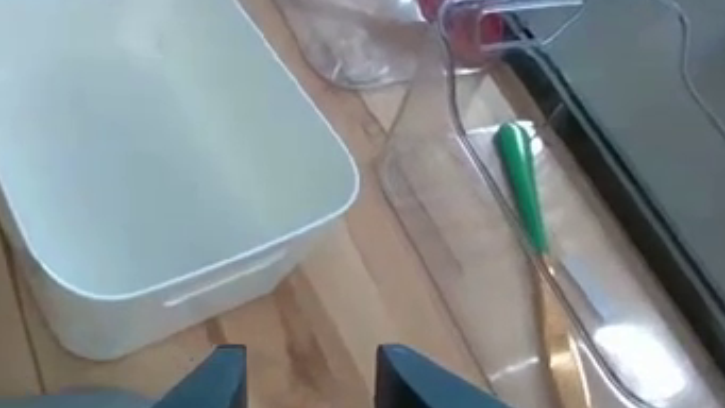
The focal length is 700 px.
Camera stays still; the green-handled utensil at (511, 137) moves. Right or left to be horizontally centred? Left.
moving the gripper 750 millimetres forward: do the fingertips end up past the green-handled utensil at (511, 137)? Answer yes or no. Yes.
